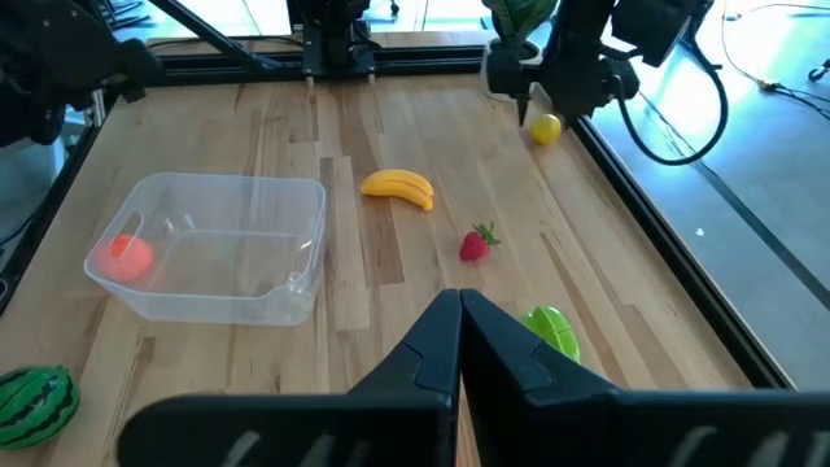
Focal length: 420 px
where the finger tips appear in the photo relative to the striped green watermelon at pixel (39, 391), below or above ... above
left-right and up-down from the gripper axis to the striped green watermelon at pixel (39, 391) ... left: 0.299 m, then down: 0.166 m
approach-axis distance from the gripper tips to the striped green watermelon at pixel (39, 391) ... 0.159 m
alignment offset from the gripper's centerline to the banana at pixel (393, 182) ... left: 0.045 m, then down: 0.070 m
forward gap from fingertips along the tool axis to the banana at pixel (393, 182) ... 0.430 m
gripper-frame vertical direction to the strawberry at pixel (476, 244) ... down
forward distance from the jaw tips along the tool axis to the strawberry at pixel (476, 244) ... 0.354 m
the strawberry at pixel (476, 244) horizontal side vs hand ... right
